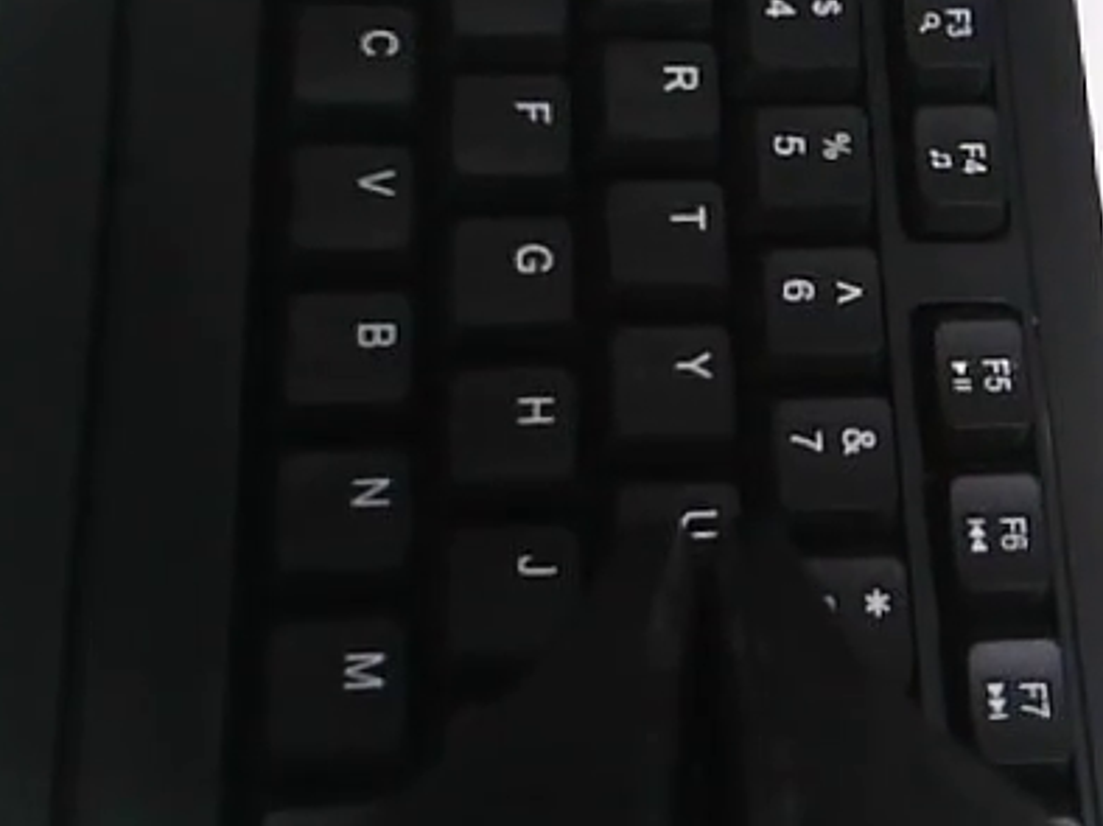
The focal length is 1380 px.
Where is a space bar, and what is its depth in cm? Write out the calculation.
Pixel: (160, 530)
Opposite edges: (93, 425), (238, 435)
Apparent span = sqrt((238 - 93)**2 + (435 - 425)**2) = 145 px
Actual span ~ 1.7 cm
Depth = focal length * actual span / apparent span = 1380 * 1.7 / 145 = 16.2 cm
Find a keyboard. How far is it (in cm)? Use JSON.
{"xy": [527, 130], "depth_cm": 17.1}
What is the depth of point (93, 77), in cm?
17.2
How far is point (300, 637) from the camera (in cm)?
15.1
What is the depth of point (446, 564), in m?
0.155
